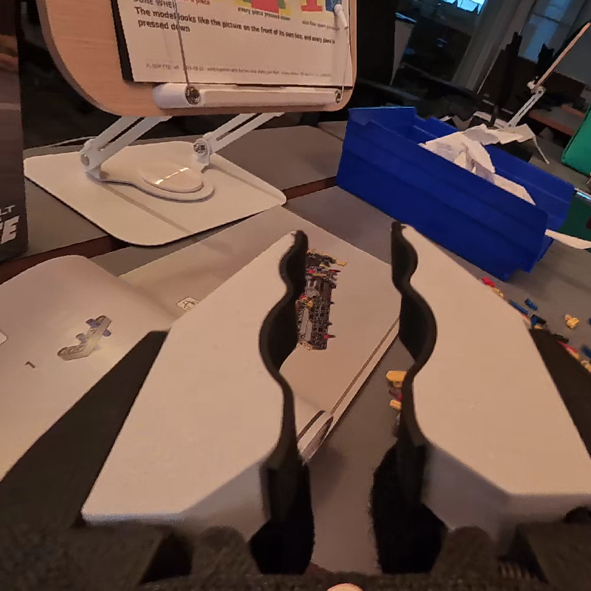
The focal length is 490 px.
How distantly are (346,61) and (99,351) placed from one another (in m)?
0.398

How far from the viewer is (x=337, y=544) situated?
253 mm

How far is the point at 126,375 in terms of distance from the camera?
0.089 m

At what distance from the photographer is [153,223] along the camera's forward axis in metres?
0.447

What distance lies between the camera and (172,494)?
69 mm

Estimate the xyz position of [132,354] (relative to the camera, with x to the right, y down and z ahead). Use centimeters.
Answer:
(-2.9, 1.1, 9.3)

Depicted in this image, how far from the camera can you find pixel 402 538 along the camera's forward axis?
263 mm

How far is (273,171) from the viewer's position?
2.085 feet

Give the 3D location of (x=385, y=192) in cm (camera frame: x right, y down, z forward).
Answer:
(12.1, -13.4, 61.7)

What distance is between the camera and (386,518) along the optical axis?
0.887 feet

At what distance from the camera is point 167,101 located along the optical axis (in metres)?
0.340

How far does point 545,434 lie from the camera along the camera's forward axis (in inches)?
2.76

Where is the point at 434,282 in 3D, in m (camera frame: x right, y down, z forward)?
(0.032, -0.003, 0.105)
